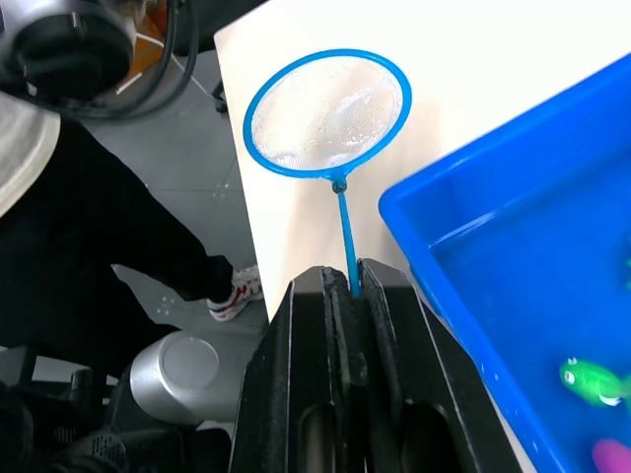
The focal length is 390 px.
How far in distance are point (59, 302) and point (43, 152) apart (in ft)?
0.701

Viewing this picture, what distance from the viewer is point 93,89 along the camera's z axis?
216 mm

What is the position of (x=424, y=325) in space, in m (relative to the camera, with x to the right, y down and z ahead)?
(0.019, 0.016, 0.066)

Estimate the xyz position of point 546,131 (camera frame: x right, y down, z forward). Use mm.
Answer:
(126, -56, 208)

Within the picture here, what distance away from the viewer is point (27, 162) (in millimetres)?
491

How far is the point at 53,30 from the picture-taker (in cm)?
18.9

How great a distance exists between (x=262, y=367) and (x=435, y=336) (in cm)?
2.9

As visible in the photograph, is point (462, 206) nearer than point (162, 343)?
Yes

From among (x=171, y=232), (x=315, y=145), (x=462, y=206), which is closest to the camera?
(x=315, y=145)

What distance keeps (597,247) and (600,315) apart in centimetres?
4.0

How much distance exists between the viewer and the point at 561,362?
19.6 cm

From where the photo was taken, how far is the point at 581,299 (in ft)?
0.680

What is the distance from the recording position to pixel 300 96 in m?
0.181

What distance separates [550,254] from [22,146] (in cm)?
58.5

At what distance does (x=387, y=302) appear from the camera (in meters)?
0.070

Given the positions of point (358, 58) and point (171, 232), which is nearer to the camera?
point (358, 58)

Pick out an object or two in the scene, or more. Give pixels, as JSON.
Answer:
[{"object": "net", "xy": [327, 114]}]

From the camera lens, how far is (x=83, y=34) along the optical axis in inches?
7.67
